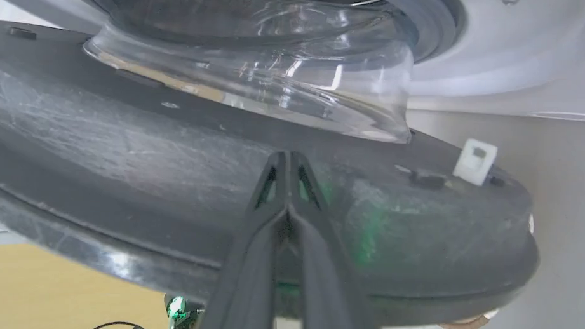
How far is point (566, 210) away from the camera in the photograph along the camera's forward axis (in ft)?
1.654

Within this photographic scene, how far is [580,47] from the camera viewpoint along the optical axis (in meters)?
0.183

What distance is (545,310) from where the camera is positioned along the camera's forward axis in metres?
0.524

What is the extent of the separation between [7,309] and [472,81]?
1252mm

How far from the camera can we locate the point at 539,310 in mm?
529

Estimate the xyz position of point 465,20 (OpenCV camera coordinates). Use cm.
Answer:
(11.2, -9.3, 19.9)

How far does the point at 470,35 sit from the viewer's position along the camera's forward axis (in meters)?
0.224

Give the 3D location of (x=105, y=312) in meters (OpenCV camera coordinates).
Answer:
(-0.607, 0.483, 1.016)

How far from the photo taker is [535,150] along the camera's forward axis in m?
0.534

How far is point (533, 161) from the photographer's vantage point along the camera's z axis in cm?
53.5

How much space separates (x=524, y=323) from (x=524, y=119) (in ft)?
1.140

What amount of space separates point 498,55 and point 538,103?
179 millimetres

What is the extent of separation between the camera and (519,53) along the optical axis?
232mm
